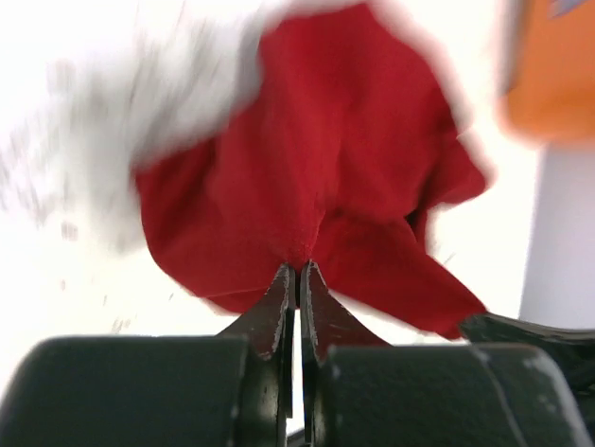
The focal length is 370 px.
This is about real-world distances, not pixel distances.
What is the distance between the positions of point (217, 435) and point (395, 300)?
409 mm

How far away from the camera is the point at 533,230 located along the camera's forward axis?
0.733 meters

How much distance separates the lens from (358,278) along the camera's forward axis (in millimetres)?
398

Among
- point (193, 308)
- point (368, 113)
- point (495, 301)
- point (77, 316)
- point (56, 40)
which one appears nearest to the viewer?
point (56, 40)

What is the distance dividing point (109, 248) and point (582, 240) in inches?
31.05

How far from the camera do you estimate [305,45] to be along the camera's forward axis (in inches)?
13.17

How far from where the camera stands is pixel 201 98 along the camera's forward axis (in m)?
0.294

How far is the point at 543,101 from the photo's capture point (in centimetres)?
49.9

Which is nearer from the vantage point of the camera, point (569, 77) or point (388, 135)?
point (388, 135)

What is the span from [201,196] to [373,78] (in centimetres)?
21.6

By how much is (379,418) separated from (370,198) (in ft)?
1.226

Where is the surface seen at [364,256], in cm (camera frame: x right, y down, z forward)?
(7.3, 3.5, 40.2)

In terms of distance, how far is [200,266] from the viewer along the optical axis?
0.277 meters

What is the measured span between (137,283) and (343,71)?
0.266 m

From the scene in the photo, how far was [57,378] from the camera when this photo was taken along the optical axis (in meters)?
0.032

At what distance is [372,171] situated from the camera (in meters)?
0.391

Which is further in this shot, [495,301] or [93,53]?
[495,301]

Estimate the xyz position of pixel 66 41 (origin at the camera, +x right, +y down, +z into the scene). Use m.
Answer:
(-0.147, -0.116, 0.236)

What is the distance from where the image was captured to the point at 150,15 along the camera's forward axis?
0.265 m

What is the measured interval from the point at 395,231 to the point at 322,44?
0.682ft

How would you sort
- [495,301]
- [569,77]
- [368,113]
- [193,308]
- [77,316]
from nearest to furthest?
[77,316] < [193,308] < [368,113] < [569,77] < [495,301]

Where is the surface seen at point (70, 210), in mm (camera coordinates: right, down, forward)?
(-150, -8, 245)
